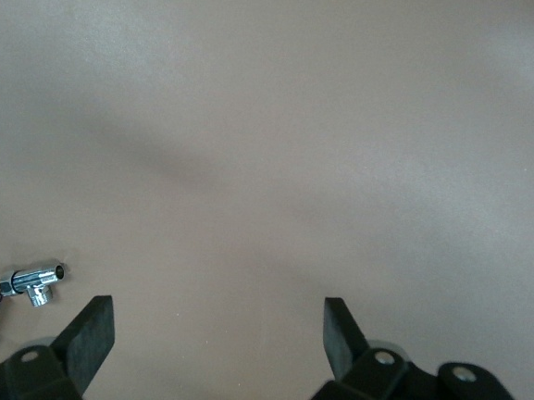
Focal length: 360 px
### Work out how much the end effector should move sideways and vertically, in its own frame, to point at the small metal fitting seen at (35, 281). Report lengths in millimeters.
left 194mm and down 54mm

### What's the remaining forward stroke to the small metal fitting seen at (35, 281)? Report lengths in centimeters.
about 18.5cm

